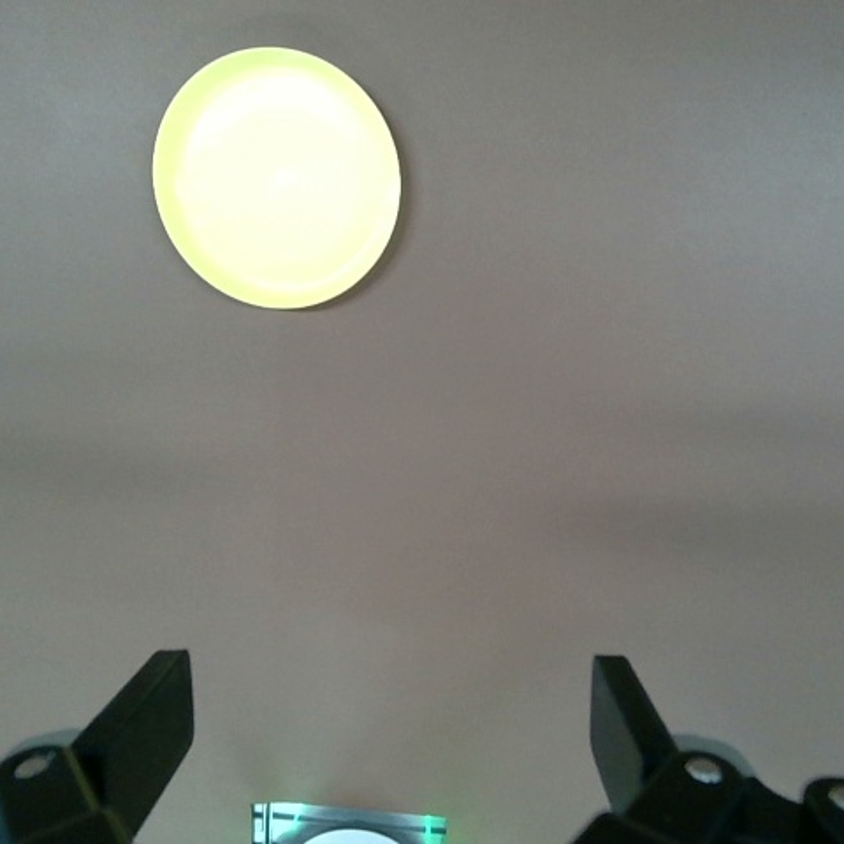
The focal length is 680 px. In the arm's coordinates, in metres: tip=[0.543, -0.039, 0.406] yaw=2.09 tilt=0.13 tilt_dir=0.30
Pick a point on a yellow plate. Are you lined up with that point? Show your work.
Yellow plate: at (276, 167)
Where the gripper would land: (439, 379)
Offset right in the picture ≈ -0.121 m
Offset up in the picture ≈ 0.165 m
Picture right, in the arm's axes = (cos(yaw), sin(yaw)) = (cos(2.09), sin(2.09)) = (-0.496, 0.868)
Picture up, in the arm's axes = (-sin(yaw), cos(yaw)) = (-0.868, -0.496)
Move = offset right × picture right + offset up × picture up = -0.121 × (-0.496, 0.868) + 0.165 × (-0.868, -0.496) = (-0.083, -0.187) m
New position = tip + move = (0.543, -0.039) + (-0.083, -0.187) = (0.460, -0.226) m
Distance to move = √((-0.083)² + (-0.187)²) = 0.205 m
Lined up (within 0.02 m)? 0.205 ≥ 0.02, so no
